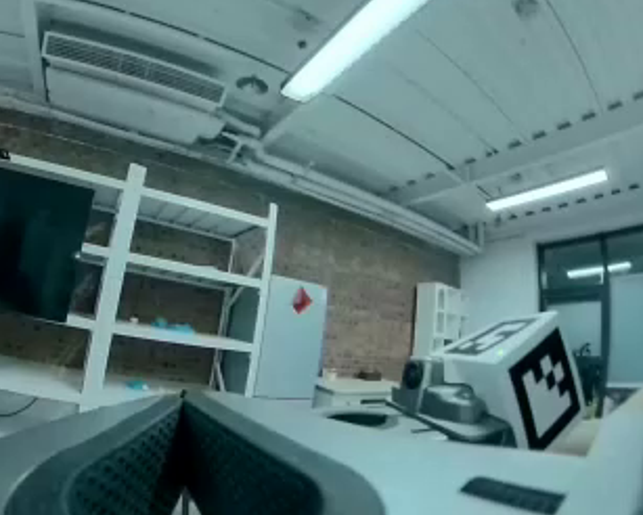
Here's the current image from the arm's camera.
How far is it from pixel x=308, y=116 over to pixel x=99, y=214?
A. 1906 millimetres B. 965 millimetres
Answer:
A. 1906 millimetres
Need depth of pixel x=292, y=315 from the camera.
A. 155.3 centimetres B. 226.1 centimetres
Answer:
B. 226.1 centimetres
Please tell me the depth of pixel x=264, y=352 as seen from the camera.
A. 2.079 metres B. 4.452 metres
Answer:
A. 2.079 metres
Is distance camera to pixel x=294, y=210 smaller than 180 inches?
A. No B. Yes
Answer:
B. Yes
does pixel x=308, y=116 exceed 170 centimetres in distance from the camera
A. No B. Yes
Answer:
B. Yes
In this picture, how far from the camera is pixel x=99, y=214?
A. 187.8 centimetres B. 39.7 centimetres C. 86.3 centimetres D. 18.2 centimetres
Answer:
A. 187.8 centimetres
